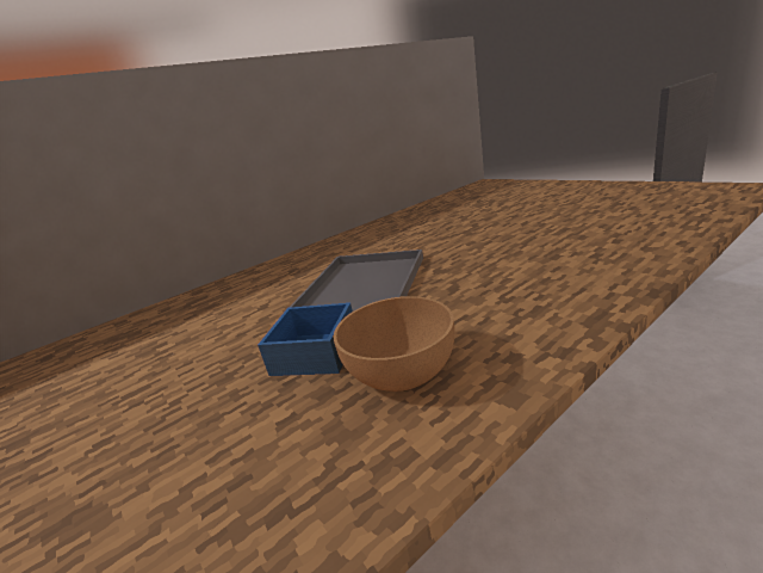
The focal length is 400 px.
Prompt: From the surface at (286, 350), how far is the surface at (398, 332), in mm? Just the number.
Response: 182

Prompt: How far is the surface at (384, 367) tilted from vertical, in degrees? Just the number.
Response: 2

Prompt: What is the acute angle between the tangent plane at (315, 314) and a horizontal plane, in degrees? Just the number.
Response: 90

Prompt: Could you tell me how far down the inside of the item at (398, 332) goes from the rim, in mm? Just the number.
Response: 76

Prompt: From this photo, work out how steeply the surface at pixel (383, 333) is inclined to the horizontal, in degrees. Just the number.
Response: 59

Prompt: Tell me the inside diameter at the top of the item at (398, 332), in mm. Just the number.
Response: 165

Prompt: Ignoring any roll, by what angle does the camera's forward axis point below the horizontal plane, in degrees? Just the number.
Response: 24

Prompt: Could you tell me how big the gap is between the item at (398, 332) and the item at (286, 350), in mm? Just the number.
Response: 13

